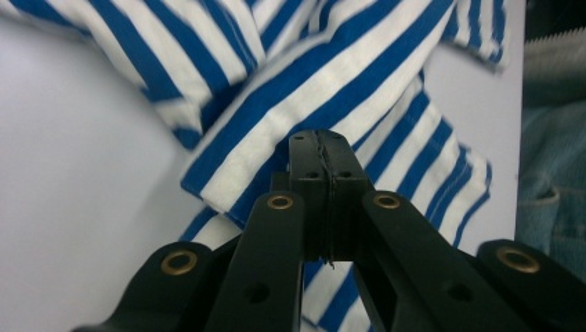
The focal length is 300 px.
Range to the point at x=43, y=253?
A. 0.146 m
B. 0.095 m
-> B.
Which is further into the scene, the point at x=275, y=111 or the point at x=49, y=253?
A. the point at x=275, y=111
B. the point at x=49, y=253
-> A.
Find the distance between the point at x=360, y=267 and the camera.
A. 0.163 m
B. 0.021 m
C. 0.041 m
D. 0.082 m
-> D.
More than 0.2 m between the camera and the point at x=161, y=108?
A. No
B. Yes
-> A.
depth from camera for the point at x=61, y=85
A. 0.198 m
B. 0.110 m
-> B.
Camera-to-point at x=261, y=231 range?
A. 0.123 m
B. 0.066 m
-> B.
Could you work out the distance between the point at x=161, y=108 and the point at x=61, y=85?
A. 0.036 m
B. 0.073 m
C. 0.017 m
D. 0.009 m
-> A.
